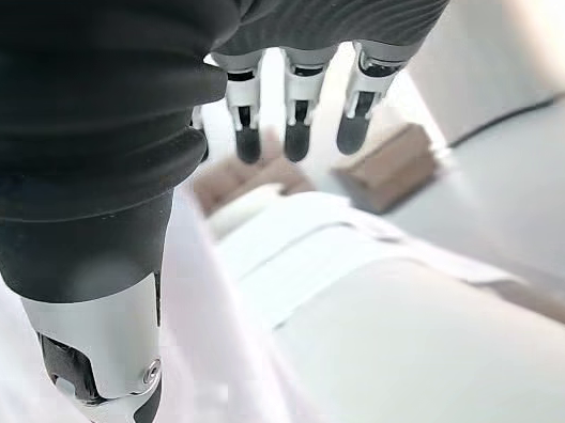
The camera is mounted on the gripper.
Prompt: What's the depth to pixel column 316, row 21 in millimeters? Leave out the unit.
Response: 92

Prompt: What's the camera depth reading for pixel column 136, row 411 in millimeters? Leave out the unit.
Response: 82

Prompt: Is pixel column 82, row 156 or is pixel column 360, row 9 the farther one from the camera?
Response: pixel column 360, row 9

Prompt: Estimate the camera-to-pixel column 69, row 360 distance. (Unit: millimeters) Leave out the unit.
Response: 67

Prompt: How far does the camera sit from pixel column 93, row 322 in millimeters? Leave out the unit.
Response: 64

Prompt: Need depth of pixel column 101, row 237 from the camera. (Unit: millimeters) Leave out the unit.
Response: 57

